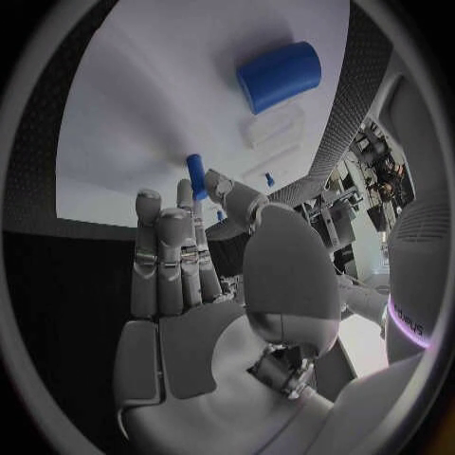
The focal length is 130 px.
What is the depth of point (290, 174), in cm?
26.5
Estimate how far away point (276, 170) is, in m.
0.22
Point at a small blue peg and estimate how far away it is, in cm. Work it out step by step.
Location: (196, 174)
Edge pixels: (193, 155), (201, 199)
Size in pixels = sqrt((201 - 193)^2 + (199 - 155)^2) = 45 px
True size ≈ 4.2 cm
Depth = focal length * true size / size in pixels = 130 * 4.2 / 45 = 12.1 cm
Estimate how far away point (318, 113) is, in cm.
11.8
